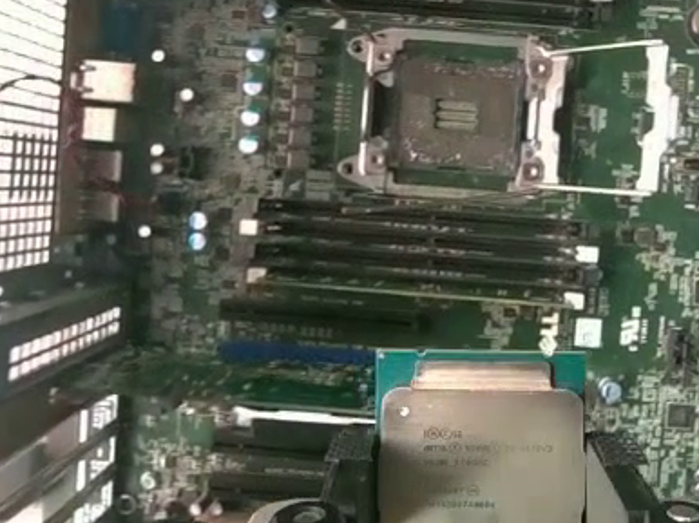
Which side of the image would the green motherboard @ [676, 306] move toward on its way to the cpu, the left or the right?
left
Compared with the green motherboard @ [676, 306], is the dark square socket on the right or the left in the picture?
left
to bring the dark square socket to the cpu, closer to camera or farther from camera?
closer
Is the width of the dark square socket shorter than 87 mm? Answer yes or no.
yes
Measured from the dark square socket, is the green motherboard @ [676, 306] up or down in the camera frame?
down
